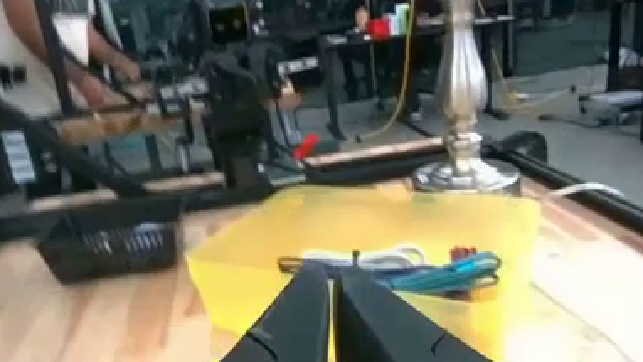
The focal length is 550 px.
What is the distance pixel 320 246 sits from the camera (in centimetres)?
57.7

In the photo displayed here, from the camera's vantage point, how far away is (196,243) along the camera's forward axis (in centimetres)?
64.8

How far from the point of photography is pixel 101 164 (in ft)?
2.39

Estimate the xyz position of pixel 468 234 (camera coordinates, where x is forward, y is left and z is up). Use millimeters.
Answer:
(512, -134, -50)

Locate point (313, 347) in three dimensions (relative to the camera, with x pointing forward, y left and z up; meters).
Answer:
(0.071, 0.001, -0.022)

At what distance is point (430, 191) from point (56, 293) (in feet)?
1.40

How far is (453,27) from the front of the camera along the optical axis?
2.019 ft

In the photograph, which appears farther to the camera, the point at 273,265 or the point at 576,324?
the point at 273,265

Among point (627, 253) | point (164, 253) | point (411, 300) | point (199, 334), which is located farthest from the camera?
point (164, 253)

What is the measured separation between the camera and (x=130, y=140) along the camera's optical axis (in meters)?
1.67

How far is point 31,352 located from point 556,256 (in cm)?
47.8

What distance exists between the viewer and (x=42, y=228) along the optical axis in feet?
2.40

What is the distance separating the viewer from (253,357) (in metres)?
0.07

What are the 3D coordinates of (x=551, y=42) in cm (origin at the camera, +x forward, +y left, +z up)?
(498.0, -200.5, 120.4)

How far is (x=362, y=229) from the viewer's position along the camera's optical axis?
556 millimetres

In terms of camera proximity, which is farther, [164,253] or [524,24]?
[524,24]

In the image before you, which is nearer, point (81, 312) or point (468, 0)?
point (81, 312)

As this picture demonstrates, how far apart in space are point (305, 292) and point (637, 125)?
4.48 m

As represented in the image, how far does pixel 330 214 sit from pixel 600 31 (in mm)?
5169

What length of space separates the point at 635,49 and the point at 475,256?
462.5cm

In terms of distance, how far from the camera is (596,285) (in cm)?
46.2

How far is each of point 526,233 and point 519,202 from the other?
1.06 inches

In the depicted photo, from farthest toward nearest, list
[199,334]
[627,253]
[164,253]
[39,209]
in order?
[39,209] > [164,253] > [627,253] > [199,334]
